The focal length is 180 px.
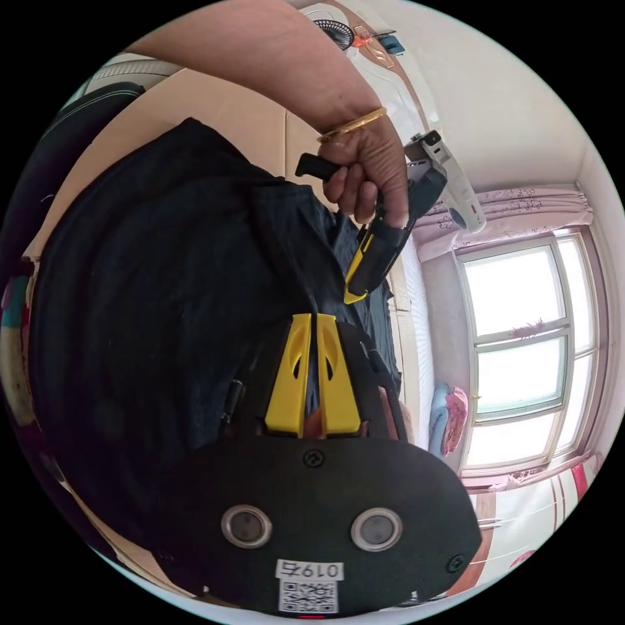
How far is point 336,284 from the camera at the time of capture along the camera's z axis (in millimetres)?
362

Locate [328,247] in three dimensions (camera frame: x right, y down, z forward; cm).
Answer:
(2.9, -13.5, 33.6)

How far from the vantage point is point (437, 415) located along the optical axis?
160.3 centimetres

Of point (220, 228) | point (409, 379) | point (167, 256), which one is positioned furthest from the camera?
point (409, 379)

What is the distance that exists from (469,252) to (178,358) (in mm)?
3376

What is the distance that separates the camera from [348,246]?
18.55 inches

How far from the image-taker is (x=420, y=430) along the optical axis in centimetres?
118.0

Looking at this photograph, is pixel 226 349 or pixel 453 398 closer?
pixel 226 349

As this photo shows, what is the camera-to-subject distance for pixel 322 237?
328 mm

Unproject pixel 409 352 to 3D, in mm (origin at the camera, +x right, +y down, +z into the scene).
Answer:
(523, 188, 916)

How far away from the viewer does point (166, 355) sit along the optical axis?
0.14 meters

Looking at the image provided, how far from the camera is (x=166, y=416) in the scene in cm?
12.3

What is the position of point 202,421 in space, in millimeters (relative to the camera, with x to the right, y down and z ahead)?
(-117, 108, 152)

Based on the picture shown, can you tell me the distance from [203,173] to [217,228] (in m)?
0.09

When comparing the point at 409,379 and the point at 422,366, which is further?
the point at 422,366

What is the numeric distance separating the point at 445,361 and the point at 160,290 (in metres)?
2.92

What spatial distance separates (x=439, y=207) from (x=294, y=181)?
265.9 cm

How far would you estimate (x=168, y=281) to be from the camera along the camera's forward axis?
0.14m

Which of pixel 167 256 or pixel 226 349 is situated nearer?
pixel 167 256

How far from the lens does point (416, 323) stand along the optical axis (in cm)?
132.3

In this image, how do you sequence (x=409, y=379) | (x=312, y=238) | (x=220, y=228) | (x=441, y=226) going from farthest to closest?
1. (x=441, y=226)
2. (x=409, y=379)
3. (x=312, y=238)
4. (x=220, y=228)

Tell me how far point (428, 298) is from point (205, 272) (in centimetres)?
277.5

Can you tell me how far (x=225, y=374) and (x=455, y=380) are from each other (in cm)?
292.4
